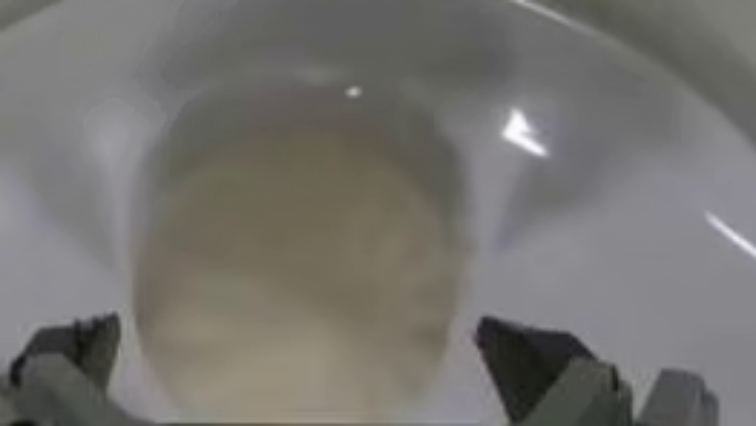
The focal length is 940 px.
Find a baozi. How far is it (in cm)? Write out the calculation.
Location: (303, 266)
Endpoints: (139, 274), (458, 274)
Apparent size = 458 - 139 = 319 px
Physical size ~ 8.3 cm
Depth = focal length * physical size / apparent size = 940 * 8.3 / 319 = 24.5 cm
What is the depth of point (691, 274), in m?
0.249
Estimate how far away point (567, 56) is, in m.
0.240
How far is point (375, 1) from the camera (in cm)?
23.7
